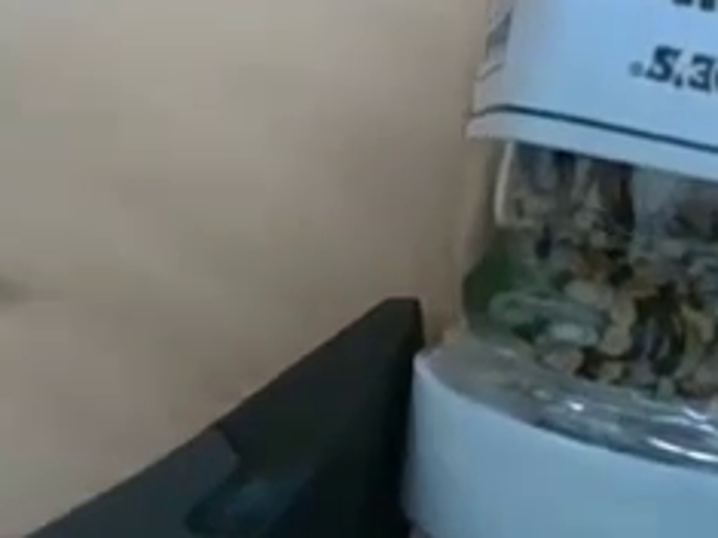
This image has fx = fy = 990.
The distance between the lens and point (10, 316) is 117 mm.
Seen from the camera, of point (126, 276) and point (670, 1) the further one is point (126, 276).
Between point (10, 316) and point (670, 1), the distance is 80 mm.
